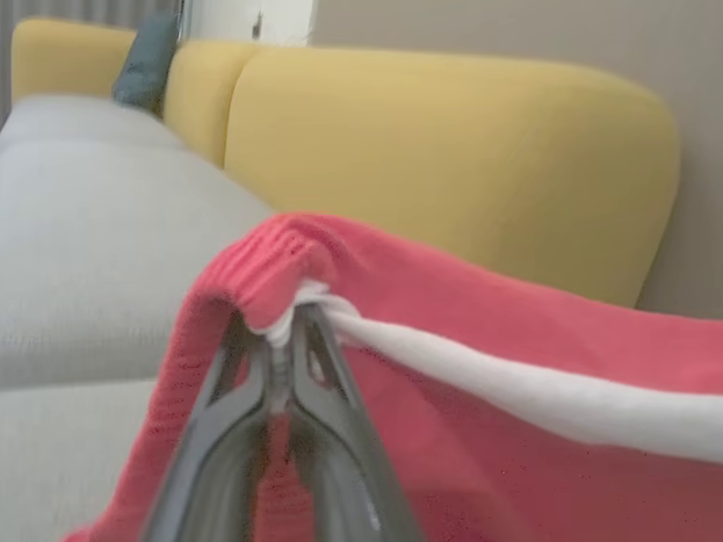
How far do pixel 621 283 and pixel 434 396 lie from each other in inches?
30.62

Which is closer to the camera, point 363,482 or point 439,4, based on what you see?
point 363,482

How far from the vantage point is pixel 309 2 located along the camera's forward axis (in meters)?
1.86

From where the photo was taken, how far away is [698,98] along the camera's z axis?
0.84 meters

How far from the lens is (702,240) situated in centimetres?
83.3

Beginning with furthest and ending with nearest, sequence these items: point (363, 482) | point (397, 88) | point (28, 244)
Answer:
point (397, 88) → point (28, 244) → point (363, 482)

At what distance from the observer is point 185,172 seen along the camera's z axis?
1.25m

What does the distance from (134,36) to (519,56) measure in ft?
6.74

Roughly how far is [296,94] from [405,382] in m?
1.17

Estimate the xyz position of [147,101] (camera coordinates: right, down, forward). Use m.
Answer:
(-0.883, -0.707, 2.248)

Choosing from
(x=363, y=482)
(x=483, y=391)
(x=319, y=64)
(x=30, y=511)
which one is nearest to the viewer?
(x=363, y=482)

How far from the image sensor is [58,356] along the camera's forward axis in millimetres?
529

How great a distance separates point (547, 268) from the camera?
29.42 inches

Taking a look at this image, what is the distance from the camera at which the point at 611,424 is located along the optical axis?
0.13 metres

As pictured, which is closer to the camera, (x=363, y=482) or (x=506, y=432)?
(x=363, y=482)

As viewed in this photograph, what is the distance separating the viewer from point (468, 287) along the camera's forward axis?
0.416 feet

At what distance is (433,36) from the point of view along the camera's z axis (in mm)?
1327

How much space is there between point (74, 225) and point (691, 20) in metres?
0.91

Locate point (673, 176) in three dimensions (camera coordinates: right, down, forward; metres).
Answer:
(0.408, -0.124, 0.806)

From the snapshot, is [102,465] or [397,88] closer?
[102,465]

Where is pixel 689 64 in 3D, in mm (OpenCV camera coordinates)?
(452, -287, 845)

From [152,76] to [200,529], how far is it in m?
2.46

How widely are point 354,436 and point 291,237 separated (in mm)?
40
